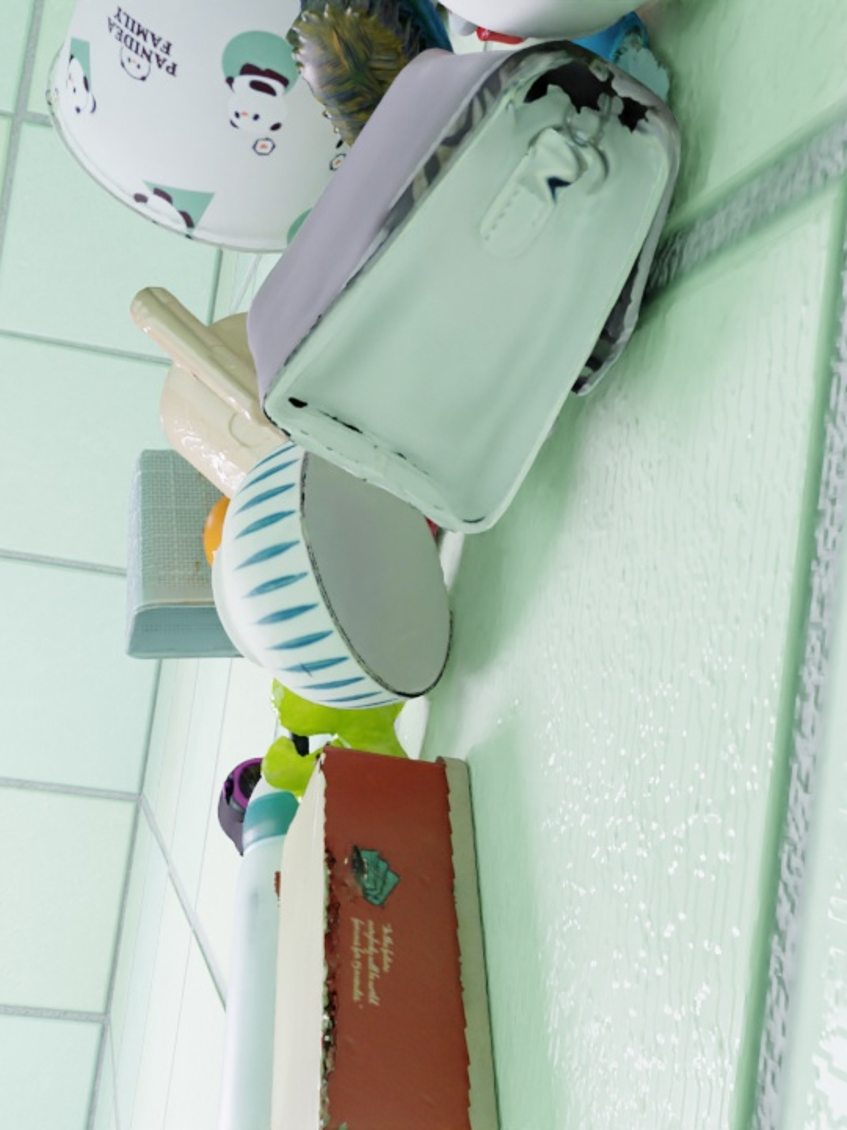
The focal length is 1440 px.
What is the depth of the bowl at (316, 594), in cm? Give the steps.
Edge pixels: (326, 460), (326, 707)
True size ~ 10.1 cm
Size in pixels = 707 - 460 = 247 px
Depth = focal length * true size / size in pixels = 1440 * 10.1 / 247 = 58.9 cm
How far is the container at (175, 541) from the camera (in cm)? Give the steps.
Edge pixels: (174, 451), (174, 658)
True size ~ 13.0 cm
Size in pixels = 658 - 451 = 207 px
Depth = focal length * true size / size in pixels = 1440 * 13.0 / 207 = 90.4 cm
